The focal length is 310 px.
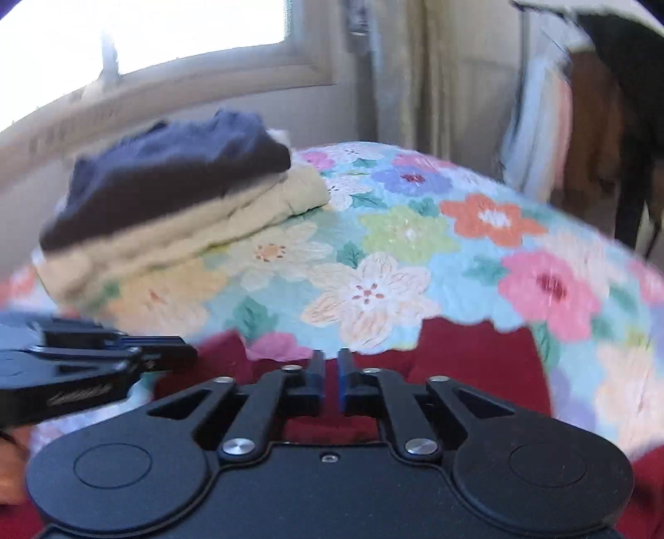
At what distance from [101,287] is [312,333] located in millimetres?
319

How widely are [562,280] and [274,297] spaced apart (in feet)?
1.205

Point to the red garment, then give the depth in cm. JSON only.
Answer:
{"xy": [477, 356], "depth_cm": 24.1}

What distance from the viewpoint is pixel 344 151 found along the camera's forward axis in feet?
2.378

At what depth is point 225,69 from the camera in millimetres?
816

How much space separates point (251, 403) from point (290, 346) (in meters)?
0.215

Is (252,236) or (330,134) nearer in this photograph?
(252,236)

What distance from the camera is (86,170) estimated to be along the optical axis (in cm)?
37.7

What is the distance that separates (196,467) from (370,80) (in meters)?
1.350

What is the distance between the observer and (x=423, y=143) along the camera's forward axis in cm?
107.0

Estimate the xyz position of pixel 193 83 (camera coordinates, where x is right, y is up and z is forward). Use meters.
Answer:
(-0.440, 0.668, 0.772)

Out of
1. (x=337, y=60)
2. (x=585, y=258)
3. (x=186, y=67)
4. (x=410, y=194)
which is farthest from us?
(x=337, y=60)

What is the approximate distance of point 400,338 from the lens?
11.19 inches

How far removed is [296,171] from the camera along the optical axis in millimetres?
428

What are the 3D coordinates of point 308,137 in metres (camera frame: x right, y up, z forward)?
(-0.079, 0.597, 1.125)

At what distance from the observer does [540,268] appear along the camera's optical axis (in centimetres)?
34.3

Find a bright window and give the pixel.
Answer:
(145,32)

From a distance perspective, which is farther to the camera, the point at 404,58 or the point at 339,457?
the point at 404,58

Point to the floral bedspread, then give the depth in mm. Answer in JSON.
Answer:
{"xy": [394, 257], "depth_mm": 381}

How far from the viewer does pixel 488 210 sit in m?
0.469
